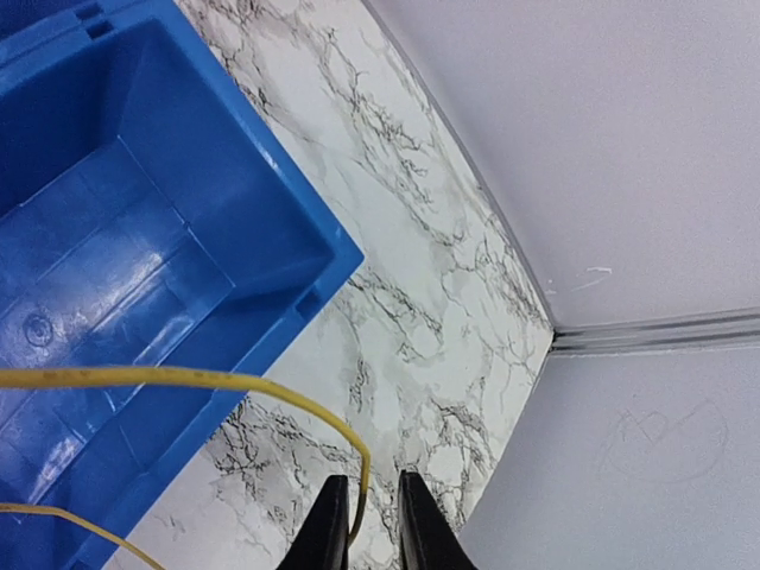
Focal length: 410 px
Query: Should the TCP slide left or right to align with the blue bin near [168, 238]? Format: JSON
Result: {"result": "left"}
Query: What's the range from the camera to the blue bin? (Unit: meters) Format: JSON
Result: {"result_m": 0.227}
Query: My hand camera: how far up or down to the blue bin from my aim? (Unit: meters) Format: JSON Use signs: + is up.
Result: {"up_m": 0.012}
